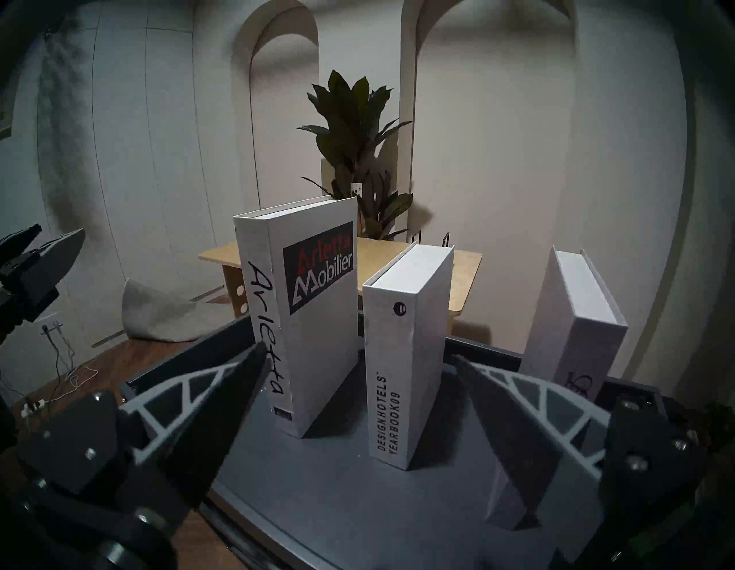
[request] Is the surface at column 216, row 152 in excess of 500 centimetres from the lens?
[reply] No
[request] How far away from the viewer does the surface at column 243, row 507 sit (cm)?
[reply] Approx. 21.1 centimetres
[request] In this picture, how far from the camera is the surface at column 156, row 209 (cm)?
[reply] Approx. 187.9 centimetres
